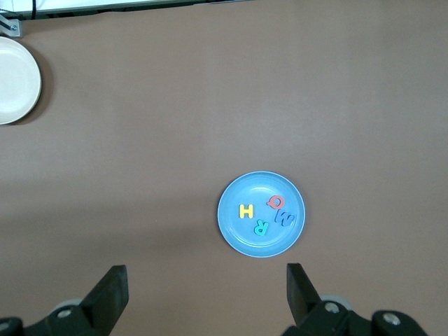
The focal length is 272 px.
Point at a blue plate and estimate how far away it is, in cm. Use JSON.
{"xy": [245, 242], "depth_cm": 62.8}
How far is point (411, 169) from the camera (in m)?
0.622
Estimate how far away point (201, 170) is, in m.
0.632
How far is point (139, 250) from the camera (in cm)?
64.1
